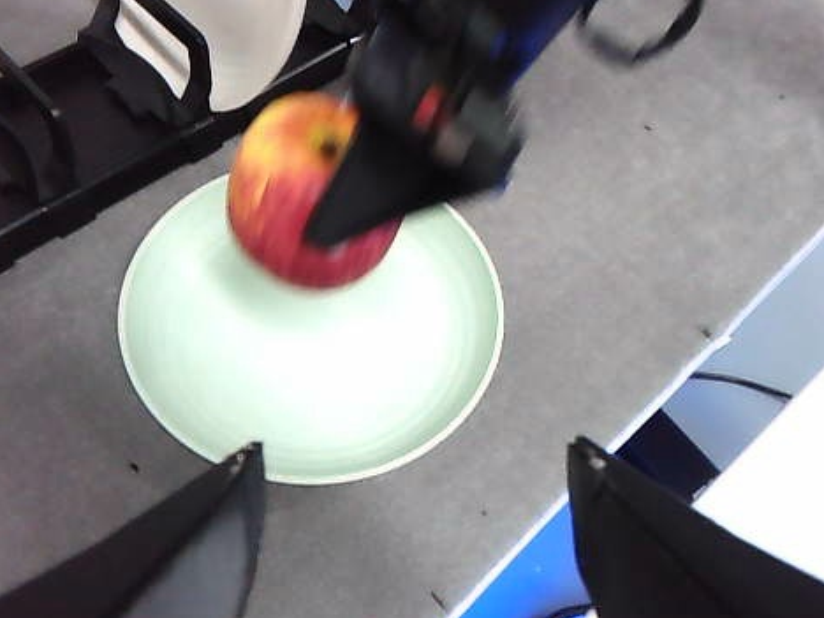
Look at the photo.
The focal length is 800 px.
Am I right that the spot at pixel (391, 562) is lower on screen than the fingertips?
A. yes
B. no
A. yes
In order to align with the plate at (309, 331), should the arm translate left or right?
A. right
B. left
B. left
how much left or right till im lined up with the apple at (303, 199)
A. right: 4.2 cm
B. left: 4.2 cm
B. left: 4.2 cm
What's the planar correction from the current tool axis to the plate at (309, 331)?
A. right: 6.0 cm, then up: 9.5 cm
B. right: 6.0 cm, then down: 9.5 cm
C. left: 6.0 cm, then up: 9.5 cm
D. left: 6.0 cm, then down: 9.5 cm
D. left: 6.0 cm, then down: 9.5 cm
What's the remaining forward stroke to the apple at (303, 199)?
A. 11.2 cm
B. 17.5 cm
B. 17.5 cm
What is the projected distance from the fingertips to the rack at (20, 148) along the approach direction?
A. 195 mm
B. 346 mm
B. 346 mm
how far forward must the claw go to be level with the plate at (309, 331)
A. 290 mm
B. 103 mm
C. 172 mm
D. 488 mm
A. 290 mm
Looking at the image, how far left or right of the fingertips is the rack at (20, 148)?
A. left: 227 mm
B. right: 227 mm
A. left: 227 mm
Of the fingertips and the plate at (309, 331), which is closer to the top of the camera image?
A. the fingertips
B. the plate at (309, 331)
B. the plate at (309, 331)
